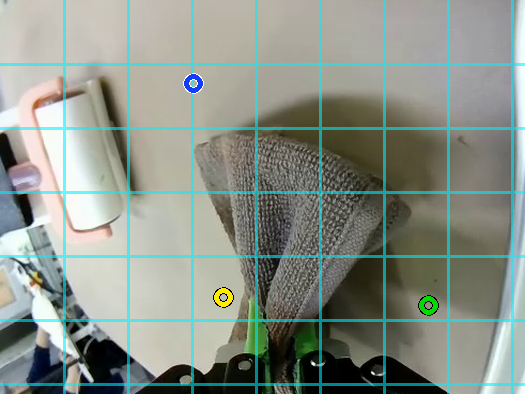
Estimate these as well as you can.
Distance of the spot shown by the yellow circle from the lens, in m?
0.291 meters.
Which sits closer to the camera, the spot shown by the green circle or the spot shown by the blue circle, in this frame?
The spot shown by the green circle.
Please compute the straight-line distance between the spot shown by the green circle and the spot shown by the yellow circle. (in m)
0.169 meters.
